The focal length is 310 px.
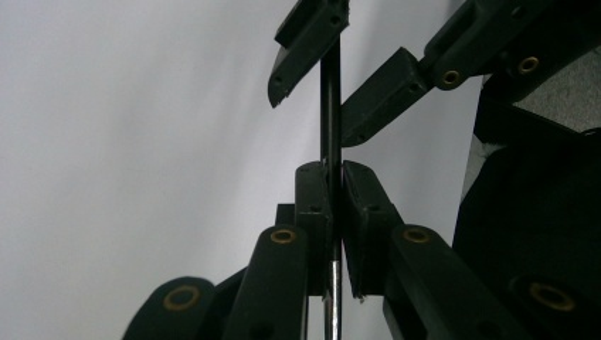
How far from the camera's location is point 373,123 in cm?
12.2

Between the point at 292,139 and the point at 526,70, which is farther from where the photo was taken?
the point at 292,139

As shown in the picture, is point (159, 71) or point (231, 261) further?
point (159, 71)

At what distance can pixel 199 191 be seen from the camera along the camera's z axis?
19.0 cm

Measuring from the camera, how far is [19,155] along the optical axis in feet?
0.60

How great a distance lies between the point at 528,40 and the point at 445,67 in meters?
0.02

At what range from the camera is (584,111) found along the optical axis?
909 millimetres

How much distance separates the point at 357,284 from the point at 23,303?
19.4 cm

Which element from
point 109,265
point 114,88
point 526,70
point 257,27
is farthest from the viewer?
point 257,27

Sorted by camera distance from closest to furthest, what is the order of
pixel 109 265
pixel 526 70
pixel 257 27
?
1. pixel 526 70
2. pixel 109 265
3. pixel 257 27

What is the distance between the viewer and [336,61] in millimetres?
98

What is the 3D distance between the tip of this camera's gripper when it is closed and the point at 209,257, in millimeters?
104

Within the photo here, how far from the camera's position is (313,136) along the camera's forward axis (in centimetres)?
20.6

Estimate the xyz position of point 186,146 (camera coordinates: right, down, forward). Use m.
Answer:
(-0.073, -0.015, 0.195)

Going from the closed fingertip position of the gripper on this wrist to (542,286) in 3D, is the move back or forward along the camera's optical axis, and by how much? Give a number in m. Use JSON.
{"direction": "back", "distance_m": 0.058}

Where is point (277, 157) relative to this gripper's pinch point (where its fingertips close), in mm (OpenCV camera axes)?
(-25, -15, 86)

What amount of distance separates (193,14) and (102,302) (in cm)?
19.3

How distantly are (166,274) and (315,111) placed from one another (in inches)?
5.40

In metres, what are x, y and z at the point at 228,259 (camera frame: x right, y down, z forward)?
(-0.043, 0.054, 0.183)

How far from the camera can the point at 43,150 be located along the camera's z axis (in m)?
0.19

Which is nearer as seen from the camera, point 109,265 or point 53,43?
point 109,265

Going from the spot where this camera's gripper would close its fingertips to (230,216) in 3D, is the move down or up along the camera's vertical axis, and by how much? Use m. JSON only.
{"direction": "down", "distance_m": 0.021}

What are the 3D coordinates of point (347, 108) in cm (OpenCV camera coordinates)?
(2.0, -2.6, 13.1)

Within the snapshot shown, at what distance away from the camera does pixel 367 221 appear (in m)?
0.07

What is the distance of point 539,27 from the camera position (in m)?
0.08

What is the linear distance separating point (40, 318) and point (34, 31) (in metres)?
0.18

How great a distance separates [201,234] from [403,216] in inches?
5.01
